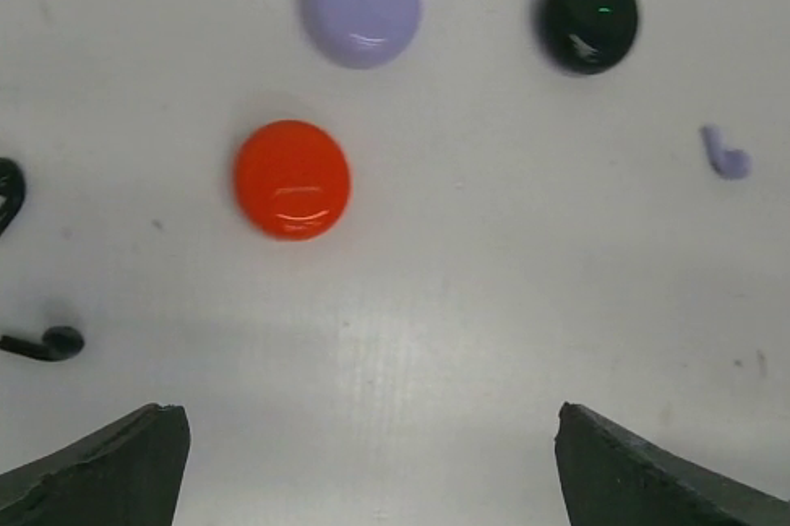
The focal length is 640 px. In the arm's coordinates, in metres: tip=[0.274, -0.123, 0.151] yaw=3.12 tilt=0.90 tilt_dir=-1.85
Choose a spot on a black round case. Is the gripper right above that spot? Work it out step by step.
Black round case: pixel (589, 15)
Going straight down, the gripper lands at: (279, 376)
Offset right in the picture: about 0.137 m
Offset up in the picture: about 0.163 m
Picture right, in the arm's axes = (cos(yaw), sin(yaw)) = (cos(3.12), sin(3.12)) = (-1.000, 0.022)
Picture up, in the arm's axes = (-sin(yaw), cos(yaw)) = (-0.022, -1.000)
Move = offset right * picture right + offset up * picture up = 0.137 * (-1.000, 0.022) + 0.163 * (-0.022, -1.000) = (-0.141, -0.160) m
New position = tip + move = (0.274, -0.123) + (-0.141, -0.160) = (0.133, -0.283) m
Distance to move = sqrt((-0.141)^2 + (-0.160)^2) = 0.213 m
Lined up (within 0.02 m)? 0.213 >= 0.02, so no
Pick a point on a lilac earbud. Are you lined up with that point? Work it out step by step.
Lilac earbud: pixel (725, 155)
Going straight down, the gripper lands at: (279, 376)
Offset right in the picture: about 0.231 m
Offset up in the picture: about 0.111 m
Picture right, in the arm's axes = (cos(yaw), sin(yaw)) = (cos(3.12), sin(3.12)) = (-1.000, 0.022)
Picture up, in the arm's axes = (-sin(yaw), cos(yaw)) = (-0.022, -1.000)
Move = offset right * picture right + offset up * picture up = 0.231 * (-1.000, 0.022) + 0.111 * (-0.022, -1.000) = (-0.233, -0.106) m
New position = tip + move = (0.274, -0.123) + (-0.233, -0.106) = (0.041, -0.229) m
Distance to move = sqrt((-0.233)^2 + (-0.106)^2) = 0.256 m
Lined up (within 0.02 m)? 0.256 >= 0.02, so no
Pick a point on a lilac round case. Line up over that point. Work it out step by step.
Lilac round case: pixel (360, 4)
Going straight down, the gripper lands at: (279, 376)
Offset right in the picture: about 0.030 m
Offset up in the picture: about 0.154 m
Picture right, in the arm's axes = (cos(yaw), sin(yaw)) = (cos(3.12), sin(3.12)) = (-1.000, 0.022)
Picture up, in the arm's axes = (-sin(yaw), cos(yaw)) = (-0.022, -1.000)
Move = offset right * picture right + offset up * picture up = 0.030 * (-1.000, 0.022) + 0.154 * (-0.022, -1.000) = (-0.033, -0.153) m
New position = tip + move = (0.274, -0.123) + (-0.033, -0.153) = (0.241, -0.276) m
Distance to move = sqrt((-0.033)^2 + (-0.153)^2) = 0.157 m
Lined up before moving (within 0.02 m)? 0.157 >= 0.02, so no
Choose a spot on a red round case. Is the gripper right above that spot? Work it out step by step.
Red round case: pixel (292, 181)
Going straight down, the gripper lands at: (279, 376)
Offset right in the picture: about 0.002 m
Offset up in the picture: about 0.080 m
Picture right, in the arm's axes = (cos(yaw), sin(yaw)) = (cos(3.12), sin(3.12)) = (-1.000, 0.022)
Picture up, in the arm's axes = (-sin(yaw), cos(yaw)) = (-0.022, -1.000)
Move = offset right * picture right + offset up * picture up = 0.002 * (-1.000, 0.022) + 0.080 * (-0.022, -1.000) = (-0.004, -0.080) m
New position = tip + move = (0.274, -0.123) + (-0.004, -0.080) = (0.270, -0.203) m
Distance to move = sqrt((-0.004)^2 + (-0.080)^2) = 0.080 m
Lined up (within 0.02 m)? 0.080 >= 0.02, so no
